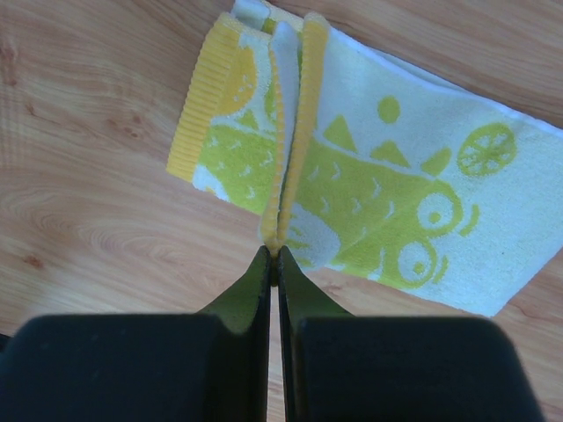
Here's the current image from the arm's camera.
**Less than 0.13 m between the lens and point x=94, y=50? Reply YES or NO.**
NO

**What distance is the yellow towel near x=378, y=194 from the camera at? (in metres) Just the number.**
0.227

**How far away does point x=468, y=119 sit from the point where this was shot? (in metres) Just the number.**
0.203

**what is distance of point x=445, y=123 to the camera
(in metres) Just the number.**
0.206

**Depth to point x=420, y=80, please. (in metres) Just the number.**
0.199

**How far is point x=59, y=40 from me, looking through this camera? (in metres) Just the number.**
0.215

